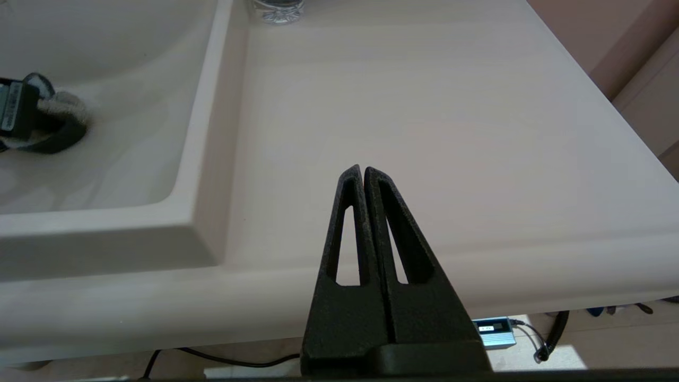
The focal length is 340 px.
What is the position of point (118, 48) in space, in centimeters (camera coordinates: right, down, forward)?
(-27.5, -17.7, 41.3)

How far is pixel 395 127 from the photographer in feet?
1.042

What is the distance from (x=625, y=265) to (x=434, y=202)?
140 millimetres

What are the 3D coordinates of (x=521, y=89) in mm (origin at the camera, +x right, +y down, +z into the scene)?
(185, -106, 348)

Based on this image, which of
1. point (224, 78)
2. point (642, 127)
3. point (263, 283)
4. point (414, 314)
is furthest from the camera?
point (642, 127)

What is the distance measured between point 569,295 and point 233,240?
0.812 ft

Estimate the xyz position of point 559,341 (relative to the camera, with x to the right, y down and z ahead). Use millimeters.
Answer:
(669, 458, 1034)

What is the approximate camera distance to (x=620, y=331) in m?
1.053

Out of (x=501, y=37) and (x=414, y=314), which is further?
(x=501, y=37)

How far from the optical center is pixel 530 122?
0.322m

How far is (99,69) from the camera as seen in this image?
16.69 inches

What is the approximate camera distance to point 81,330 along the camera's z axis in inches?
8.64

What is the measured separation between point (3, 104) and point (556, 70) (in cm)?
54.0

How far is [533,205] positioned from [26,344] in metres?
0.374

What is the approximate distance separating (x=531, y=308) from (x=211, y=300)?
0.229 m

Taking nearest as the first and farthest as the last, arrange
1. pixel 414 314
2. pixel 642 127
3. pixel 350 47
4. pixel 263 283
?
pixel 414 314 < pixel 263 283 < pixel 350 47 < pixel 642 127

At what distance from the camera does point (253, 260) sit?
0.781 feet

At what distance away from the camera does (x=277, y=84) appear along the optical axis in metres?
0.353

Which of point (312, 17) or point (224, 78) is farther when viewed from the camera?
point (312, 17)

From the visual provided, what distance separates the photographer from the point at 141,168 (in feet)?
1.062

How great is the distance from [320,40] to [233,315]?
1.032ft

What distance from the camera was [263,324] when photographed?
230 mm

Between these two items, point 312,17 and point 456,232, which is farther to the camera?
point 312,17
